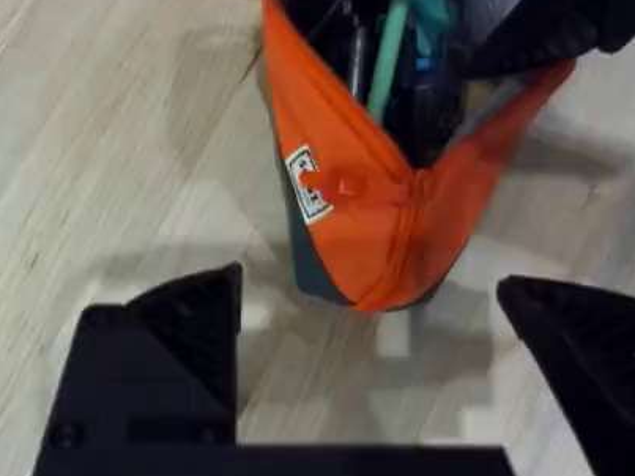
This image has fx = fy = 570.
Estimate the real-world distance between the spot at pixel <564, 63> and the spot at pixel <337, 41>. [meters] 0.113
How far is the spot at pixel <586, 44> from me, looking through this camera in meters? 0.279
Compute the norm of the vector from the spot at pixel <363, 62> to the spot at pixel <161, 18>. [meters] 0.133
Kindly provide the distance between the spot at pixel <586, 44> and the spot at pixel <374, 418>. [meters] 0.212
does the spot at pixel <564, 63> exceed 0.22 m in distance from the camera yes
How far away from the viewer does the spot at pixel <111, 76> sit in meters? 0.339
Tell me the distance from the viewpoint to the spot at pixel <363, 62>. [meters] 0.313
